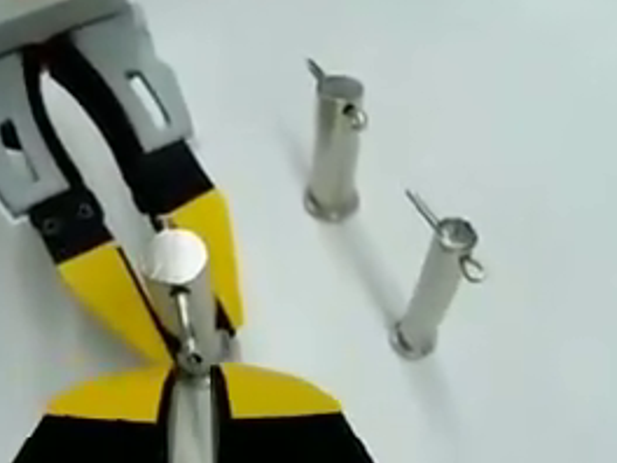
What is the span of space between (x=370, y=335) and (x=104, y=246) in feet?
0.350

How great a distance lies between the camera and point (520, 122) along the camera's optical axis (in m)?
0.287

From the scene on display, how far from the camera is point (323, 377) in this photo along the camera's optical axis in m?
0.182

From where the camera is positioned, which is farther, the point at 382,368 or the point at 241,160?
the point at 241,160

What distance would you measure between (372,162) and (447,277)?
0.121 metres

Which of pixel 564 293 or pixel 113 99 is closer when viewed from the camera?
pixel 113 99

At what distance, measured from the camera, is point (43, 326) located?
0.186 metres

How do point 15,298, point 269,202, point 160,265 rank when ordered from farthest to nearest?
point 269,202
point 15,298
point 160,265

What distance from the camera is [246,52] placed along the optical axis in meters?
0.336

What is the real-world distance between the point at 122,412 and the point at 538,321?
173 millimetres

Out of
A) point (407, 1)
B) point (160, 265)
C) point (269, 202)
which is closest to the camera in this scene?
point (160, 265)

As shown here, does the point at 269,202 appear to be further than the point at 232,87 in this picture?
No

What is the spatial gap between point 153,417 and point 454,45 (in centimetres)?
34.3

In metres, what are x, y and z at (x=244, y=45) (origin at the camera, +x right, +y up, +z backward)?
(-0.044, 0.135, -0.344)

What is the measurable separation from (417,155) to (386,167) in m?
0.021

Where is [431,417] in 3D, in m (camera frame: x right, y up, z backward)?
(0.048, -0.068, -0.172)

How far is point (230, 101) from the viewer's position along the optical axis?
296 mm

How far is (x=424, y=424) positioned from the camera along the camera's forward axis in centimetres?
17.0

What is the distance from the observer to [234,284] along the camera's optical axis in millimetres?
165

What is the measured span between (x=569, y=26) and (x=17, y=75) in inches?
17.33

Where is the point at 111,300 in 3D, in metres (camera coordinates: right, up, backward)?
(-0.059, -0.023, -0.144)

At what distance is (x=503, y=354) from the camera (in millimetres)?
188

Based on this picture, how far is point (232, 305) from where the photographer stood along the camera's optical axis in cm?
16.4
